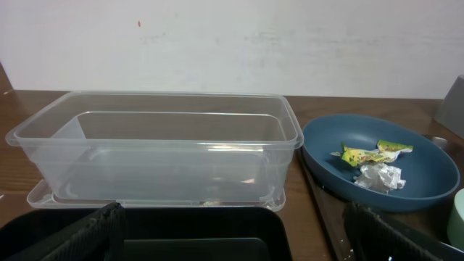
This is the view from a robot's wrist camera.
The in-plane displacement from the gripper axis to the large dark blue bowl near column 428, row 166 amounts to 28.4 centimeters right and 12.4 centimeters down.
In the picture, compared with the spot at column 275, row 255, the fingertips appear higher.
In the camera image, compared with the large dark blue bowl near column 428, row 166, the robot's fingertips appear lower.
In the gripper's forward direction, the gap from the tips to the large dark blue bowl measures 21.3 centimeters.
